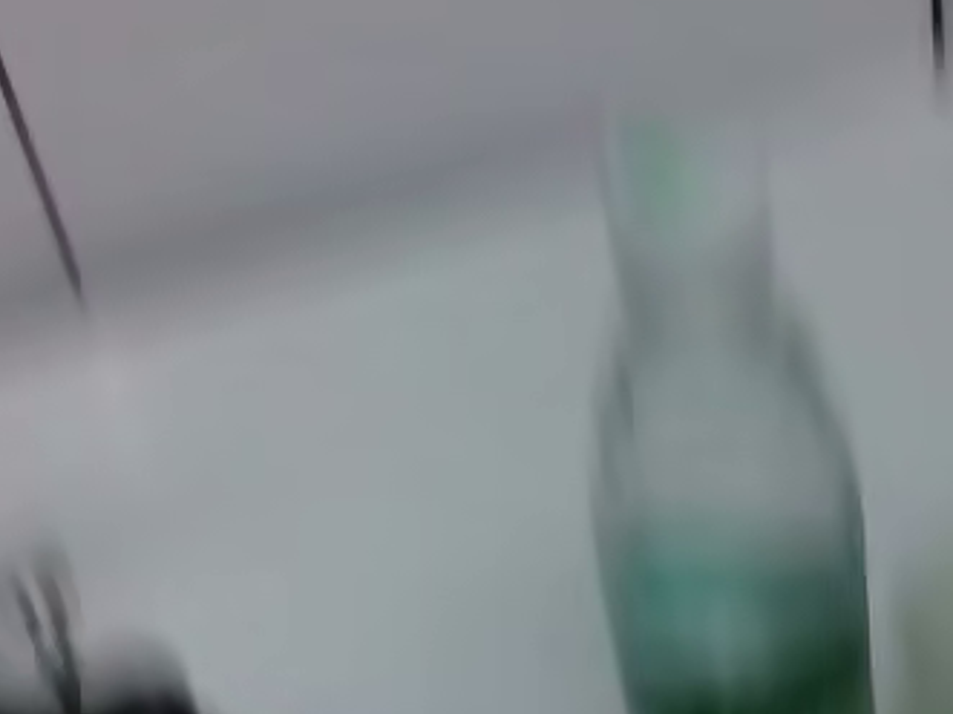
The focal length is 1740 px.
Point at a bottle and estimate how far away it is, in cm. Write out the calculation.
Pixel: (726, 485)
Edges: (596, 487), (852, 471)
Apparent span = sqrt((852 - 596)^2 + (487 - 471)^2) = 256 px
Real span ≈ 5.6 cm
Depth = focal length * real span / apparent span = 1740 * 5.6 / 256 = 38.1 cm
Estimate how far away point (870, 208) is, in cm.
68.4
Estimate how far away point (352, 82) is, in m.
0.775
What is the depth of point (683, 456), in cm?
36.5
